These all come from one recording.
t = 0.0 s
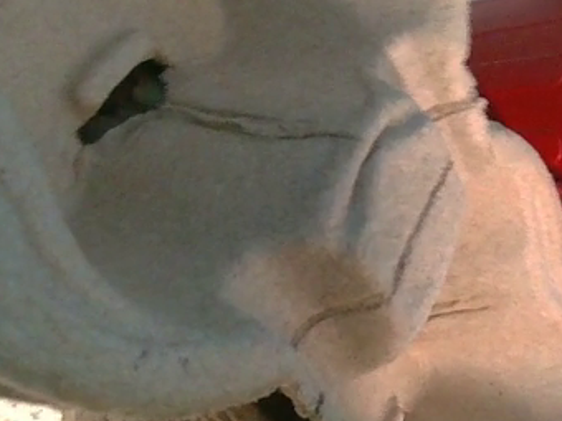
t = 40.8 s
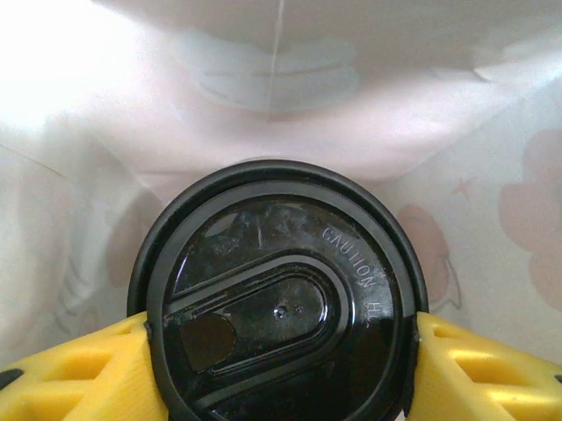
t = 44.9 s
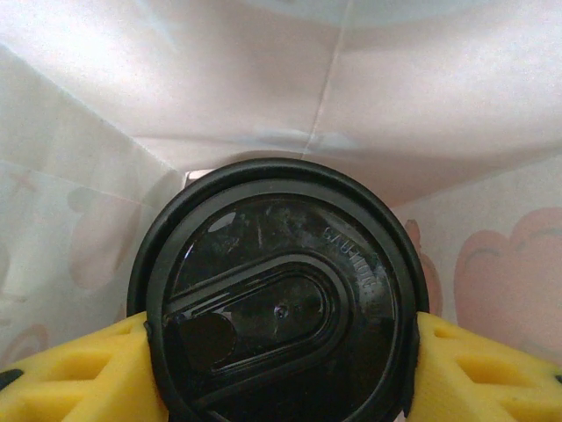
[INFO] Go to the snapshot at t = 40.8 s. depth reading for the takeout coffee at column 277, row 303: 88 mm
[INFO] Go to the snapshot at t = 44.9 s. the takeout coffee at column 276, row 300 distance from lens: 89 mm
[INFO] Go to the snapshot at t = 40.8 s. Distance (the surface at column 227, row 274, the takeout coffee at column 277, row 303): 15 mm
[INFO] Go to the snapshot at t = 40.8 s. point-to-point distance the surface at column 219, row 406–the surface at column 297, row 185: 57 mm
